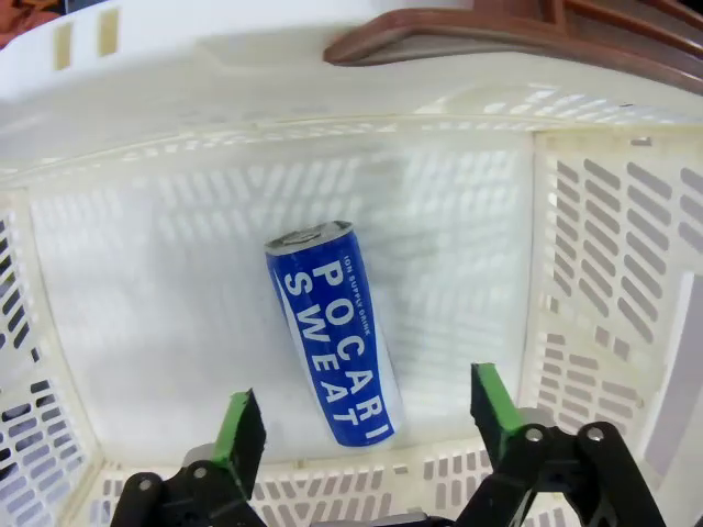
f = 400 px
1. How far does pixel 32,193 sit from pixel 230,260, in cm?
14.8
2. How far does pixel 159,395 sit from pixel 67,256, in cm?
11.6
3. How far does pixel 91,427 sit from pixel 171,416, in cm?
7.4
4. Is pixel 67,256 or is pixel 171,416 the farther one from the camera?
pixel 171,416
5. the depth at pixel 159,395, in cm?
25.2
